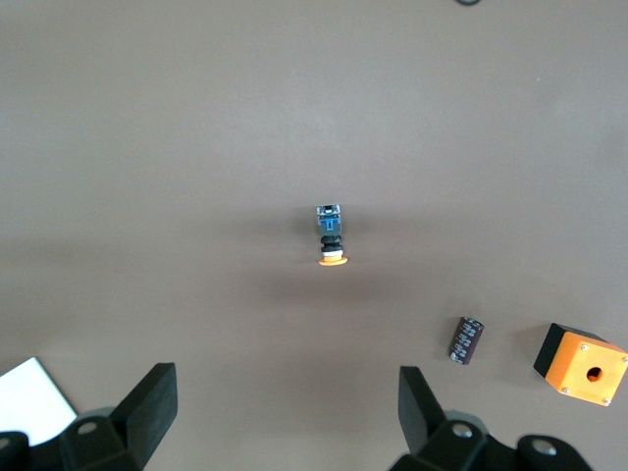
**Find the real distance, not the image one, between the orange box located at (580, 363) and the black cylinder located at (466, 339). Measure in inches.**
6 inches.

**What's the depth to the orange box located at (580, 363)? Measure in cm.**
50 centimetres.

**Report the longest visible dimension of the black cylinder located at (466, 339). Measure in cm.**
7 centimetres.

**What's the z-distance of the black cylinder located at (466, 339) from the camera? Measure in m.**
0.53 metres.

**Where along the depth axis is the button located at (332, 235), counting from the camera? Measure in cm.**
51 centimetres.

